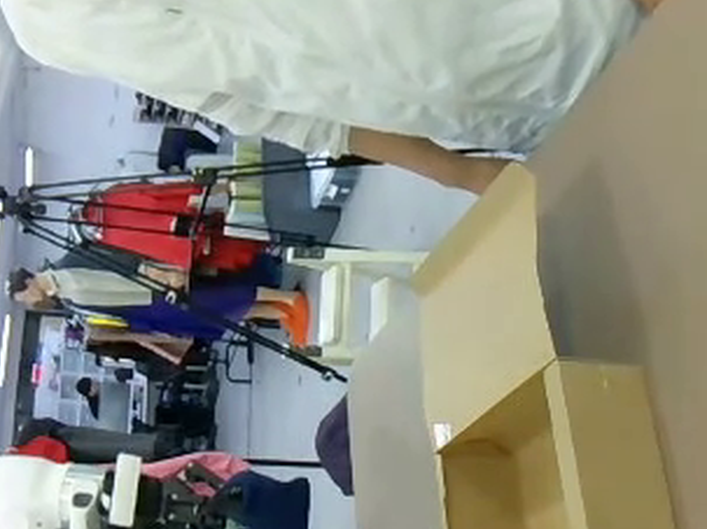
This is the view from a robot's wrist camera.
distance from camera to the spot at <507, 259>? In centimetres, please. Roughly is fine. 75 cm
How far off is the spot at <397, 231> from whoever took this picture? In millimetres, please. 3525 mm
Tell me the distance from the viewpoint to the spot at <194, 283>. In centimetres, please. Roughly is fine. 425 cm
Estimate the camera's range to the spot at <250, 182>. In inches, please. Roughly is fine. 167 in
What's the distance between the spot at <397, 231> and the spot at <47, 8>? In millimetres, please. 2793 mm
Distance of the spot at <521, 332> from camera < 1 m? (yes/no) yes
